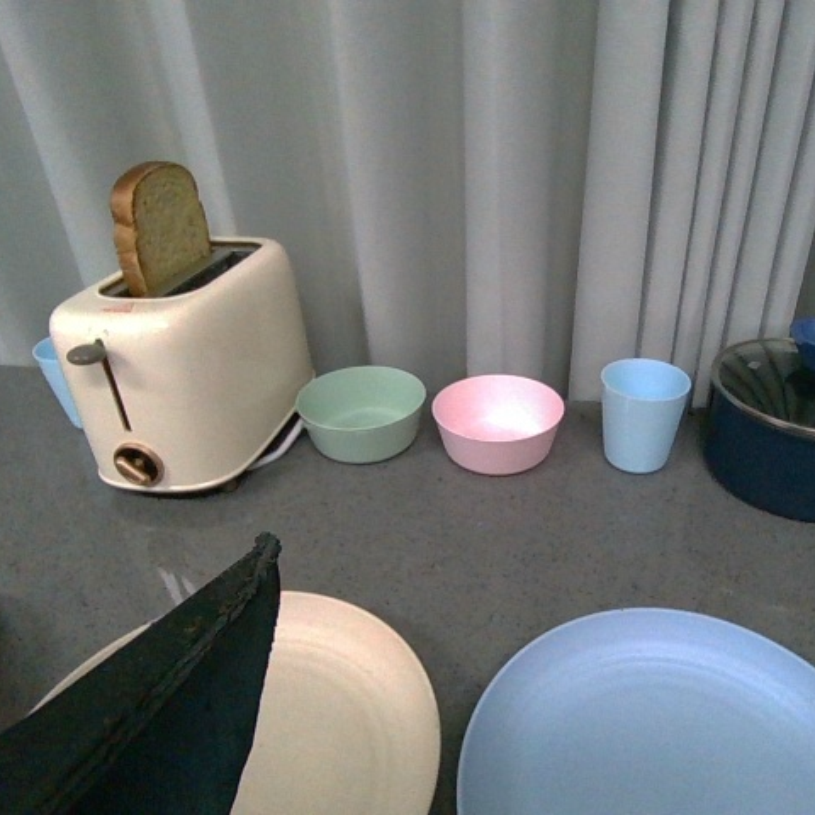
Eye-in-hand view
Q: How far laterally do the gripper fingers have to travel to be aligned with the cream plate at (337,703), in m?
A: 0.100 m left.
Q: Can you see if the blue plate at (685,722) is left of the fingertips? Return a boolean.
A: False
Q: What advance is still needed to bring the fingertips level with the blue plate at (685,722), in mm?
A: 166 mm.
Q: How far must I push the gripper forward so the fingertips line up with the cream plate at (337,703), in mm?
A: 172 mm.
